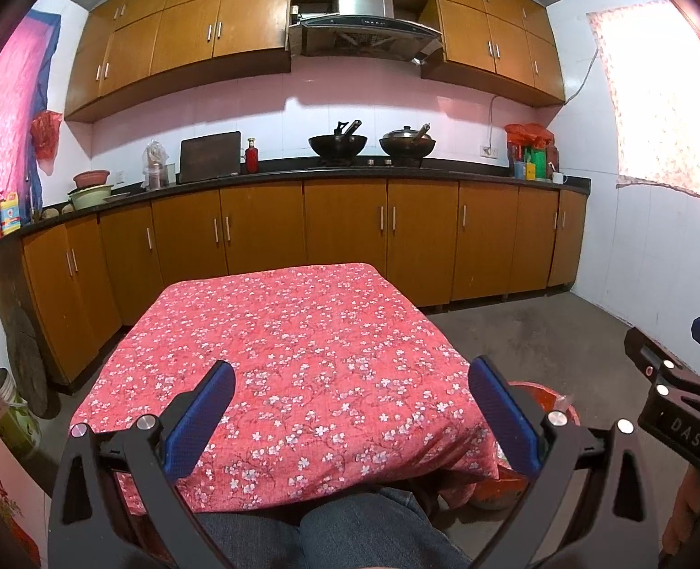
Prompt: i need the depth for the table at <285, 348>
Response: around 393 mm

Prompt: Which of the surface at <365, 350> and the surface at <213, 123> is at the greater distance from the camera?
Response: the surface at <213, 123>

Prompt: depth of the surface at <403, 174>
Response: around 1214 mm

